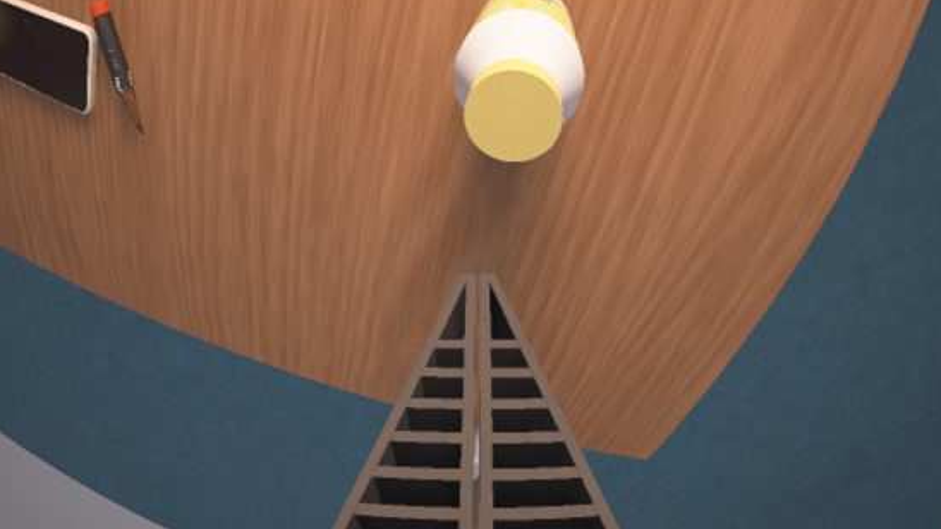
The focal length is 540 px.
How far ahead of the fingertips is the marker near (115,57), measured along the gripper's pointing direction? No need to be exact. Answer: The marker near (115,57): 203 mm.
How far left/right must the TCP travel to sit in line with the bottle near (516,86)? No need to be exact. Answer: Looks like 11 mm to the right.
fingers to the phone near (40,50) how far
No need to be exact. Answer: Close to 391 mm.
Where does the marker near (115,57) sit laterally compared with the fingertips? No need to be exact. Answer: 238 mm to the left or so.
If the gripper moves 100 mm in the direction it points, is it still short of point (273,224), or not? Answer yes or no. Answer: Yes.
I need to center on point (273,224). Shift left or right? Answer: Easy: left.
